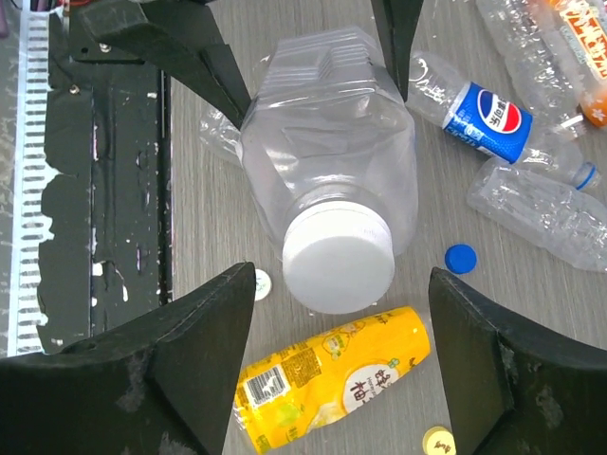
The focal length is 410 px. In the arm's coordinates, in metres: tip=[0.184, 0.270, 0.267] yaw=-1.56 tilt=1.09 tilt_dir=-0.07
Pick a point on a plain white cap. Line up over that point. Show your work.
Plain white cap: at (340, 270)
Spot straight below the gripper: (338, 275)
Error right in the image ≈ 0.000 m
Error up in the image ≈ 0.001 m
Image right, in the arm's axes = (cos(yaw), sin(yaw)) = (cos(-1.56), sin(-1.56)) = (0.011, -1.000)
Image up, in the arm's axes = (-sin(yaw), cos(yaw)) = (1.000, 0.011)
Move = error right × image right + error up × image up = 0.000 × (0.011, -1.000) + 0.001 × (1.000, 0.011) = (0.001, 0.000) m
New position = tip + move = (0.184, 0.270) + (0.001, 0.000) = (0.185, 0.270) m
Length of the move = √(0.001² + 0.000²) = 0.001 m
Already lined up (within 0.02 m)? 0.001 < 0.02, so yes
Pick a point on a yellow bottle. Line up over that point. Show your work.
Yellow bottle: at (332, 374)
Spot straight below the gripper: (338, 275)
Error right in the image ≈ 0.022 m
Error up in the image ≈ -0.064 m
Image right, in the arm's axes = (cos(yaw), sin(yaw)) = (cos(-1.56), sin(-1.56)) = (0.011, -1.000)
Image up, in the arm's axes = (-sin(yaw), cos(yaw)) = (1.000, 0.011)
Move = error right × image right + error up × image up = 0.022 × (0.011, -1.000) + (-0.064) × (1.000, 0.011) = (-0.064, -0.023) m
New position = tip + move = (0.184, 0.270) + (-0.064, -0.023) = (0.120, 0.247) m
Length of the move = √((-0.064)² + (-0.023)²) = 0.068 m
Already lined up (within 0.02 m)? 0.068 ≥ 0.02, so no
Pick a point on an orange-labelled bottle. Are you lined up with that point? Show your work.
Orange-labelled bottle: at (597, 57)
Spot straight below the gripper: (338, 275)
Error right in the image ≈ 0.295 m
Error up in the image ≈ 0.246 m
Image right, in the arm's axes = (cos(yaw), sin(yaw)) = (cos(-1.56), sin(-1.56)) = (0.011, -1.000)
Image up, in the arm's axes = (-sin(yaw), cos(yaw)) = (1.000, 0.011)
Move = error right × image right + error up × image up = 0.295 × (0.011, -1.000) + 0.246 × (1.000, 0.011) = (0.249, -0.292) m
New position = tip + move = (0.184, 0.270) + (0.249, -0.292) = (0.433, -0.022) m
Length of the move = √(0.249² + (-0.292)²) = 0.384 m
Lined up (within 0.02 m)? 0.384 ≥ 0.02, so no
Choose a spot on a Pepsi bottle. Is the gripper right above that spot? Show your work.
Pepsi bottle: at (487, 109)
Spot straight below the gripper: (338, 275)
Error right in the image ≈ 0.171 m
Error up in the image ≈ 0.180 m
Image right, in the arm's axes = (cos(yaw), sin(yaw)) = (cos(-1.56), sin(-1.56)) = (0.011, -1.000)
Image up, in the arm's axes = (-sin(yaw), cos(yaw)) = (1.000, 0.011)
Move = error right × image right + error up × image up = 0.171 × (0.011, -1.000) + 0.180 × (1.000, 0.011) = (0.182, -0.169) m
New position = tip + move = (0.184, 0.270) + (0.182, -0.169) = (0.366, 0.101) m
Length of the move = √(0.182² + (-0.169)²) = 0.248 m
Lined up (within 0.02 m)? 0.248 ≥ 0.02, so no
